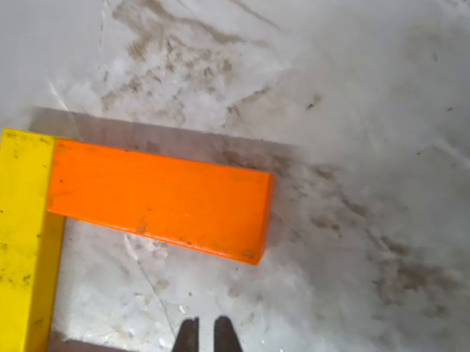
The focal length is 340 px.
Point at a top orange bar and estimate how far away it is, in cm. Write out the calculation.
Location: (198, 205)
Edges: (153, 238), (166, 157)
Size in pixels = √((166 − 153)² + (238 − 157)²) = 82 px
Actual size ≈ 2.8 cm
Depth = focal length × actual size / size in pixels = 340 × 2.8 / 82 = 11.6 cm
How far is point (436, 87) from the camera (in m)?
0.111
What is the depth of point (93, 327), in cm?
14.5
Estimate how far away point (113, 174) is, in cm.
13.0
